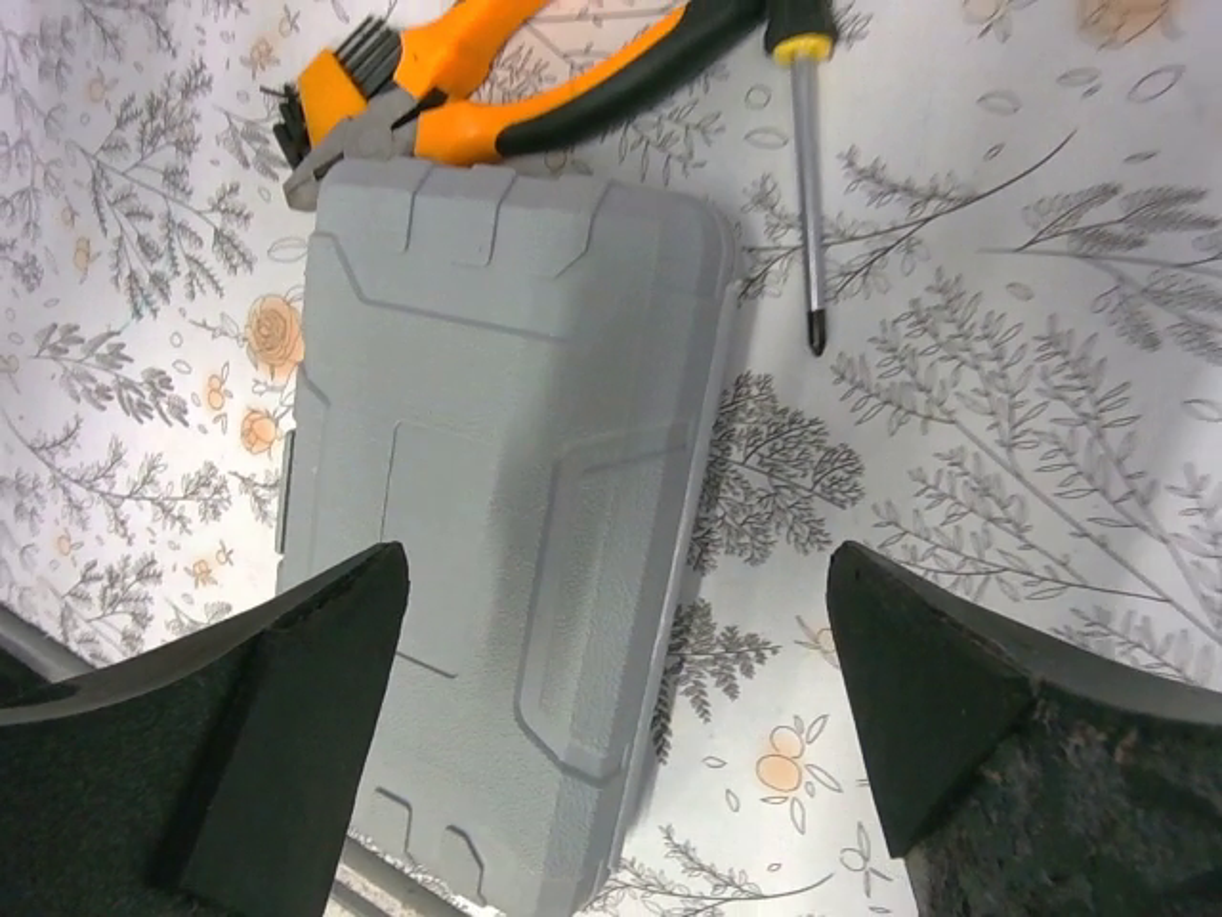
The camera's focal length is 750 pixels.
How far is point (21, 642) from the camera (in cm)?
36.7
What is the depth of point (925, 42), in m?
0.180
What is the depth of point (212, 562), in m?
0.305
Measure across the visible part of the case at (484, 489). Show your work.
True span ≈ 18.8 cm
Edge pixels: (418, 861), (539, 181)
Apparent span = sqrt((539 - 418)^2 + (861 - 181)^2) = 691 px
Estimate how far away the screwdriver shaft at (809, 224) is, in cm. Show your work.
True span ≈ 7.4 cm
Edge pixels: (804, 56), (813, 352)
Apparent span = sqrt((813 - 804)^2 + (352 - 56)^2) = 296 px
Depth = focal length * true span / apparent span = 750 * 7.4 / 296 = 18.8 cm
